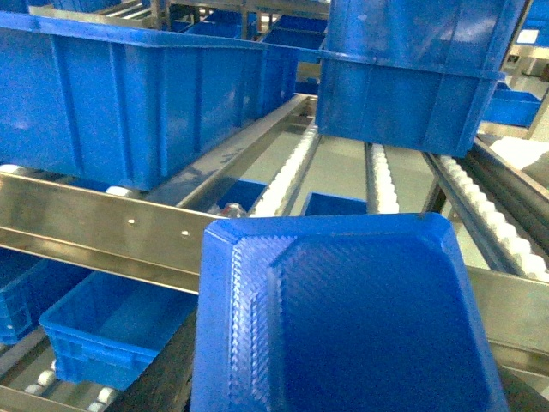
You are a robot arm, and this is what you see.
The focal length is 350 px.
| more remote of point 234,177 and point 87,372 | point 87,372 |
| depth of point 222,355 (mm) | 65 |
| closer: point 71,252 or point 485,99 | point 71,252 |
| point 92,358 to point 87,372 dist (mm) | 55 |
